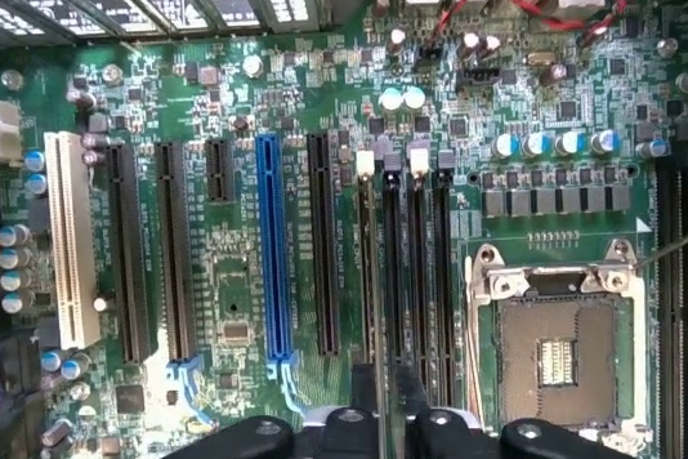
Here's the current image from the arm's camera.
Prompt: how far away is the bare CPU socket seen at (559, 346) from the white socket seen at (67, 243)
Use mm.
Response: 203 millimetres

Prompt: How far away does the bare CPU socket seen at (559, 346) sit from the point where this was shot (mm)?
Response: 212 millimetres

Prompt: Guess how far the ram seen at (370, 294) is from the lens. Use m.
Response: 0.210 metres

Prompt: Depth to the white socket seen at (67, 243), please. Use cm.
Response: 19.6 centimetres

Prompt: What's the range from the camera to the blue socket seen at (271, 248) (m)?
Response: 0.204 metres

